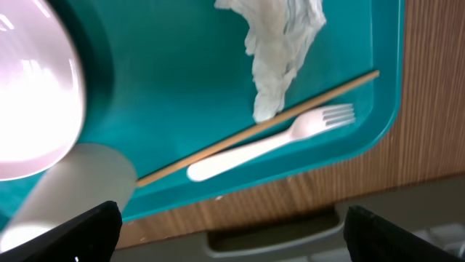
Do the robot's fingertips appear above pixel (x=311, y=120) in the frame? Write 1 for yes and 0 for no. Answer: 0
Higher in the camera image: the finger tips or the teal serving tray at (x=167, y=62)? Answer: the teal serving tray at (x=167, y=62)
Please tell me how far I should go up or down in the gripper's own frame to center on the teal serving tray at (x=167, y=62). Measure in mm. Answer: up by 39
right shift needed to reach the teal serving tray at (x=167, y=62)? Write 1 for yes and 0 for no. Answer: 0
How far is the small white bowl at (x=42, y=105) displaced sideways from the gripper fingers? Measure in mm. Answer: left by 155
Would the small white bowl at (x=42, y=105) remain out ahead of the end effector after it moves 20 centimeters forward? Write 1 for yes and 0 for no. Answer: 0
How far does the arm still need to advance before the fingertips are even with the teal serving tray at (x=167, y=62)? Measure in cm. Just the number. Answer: 12.0
